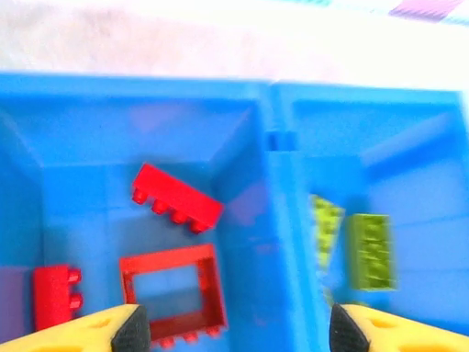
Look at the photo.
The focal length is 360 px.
Question: Report the distance the green brick lies ahead of the fingertips along the gripper's heading. [centimeters] Leave out the unit.
Answer: 17.6

Question: Report the distance the blue bin at 53,149 lies ahead of the fingertips along the gripper's heading. [centimeters] Leave out the unit.
Answer: 14.9

Question: In order to align with the green brick, should the arm translate left or right?
Answer: right

Question: Should the hand be moved left or right to match up with the blue bin at 53,149?
Answer: left

